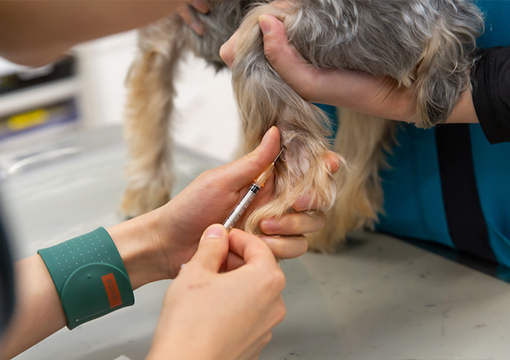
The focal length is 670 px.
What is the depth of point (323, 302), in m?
0.54
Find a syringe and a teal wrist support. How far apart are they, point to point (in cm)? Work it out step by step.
Syringe: at (249, 195), depth ~ 48.3 cm
Teal wrist support: at (88, 276), depth ~ 49.6 cm
Gap in the image plane ~ 13.3 cm
Depth gap = 49.6 - 48.3 = 1.3 cm
Straight-line distance = sqrt(gap in the image plane**2 + depth gap**2) = sqrt(13.3**2 + 1.3**2) = 13.4 cm
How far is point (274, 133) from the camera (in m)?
0.47
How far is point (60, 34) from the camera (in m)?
0.47
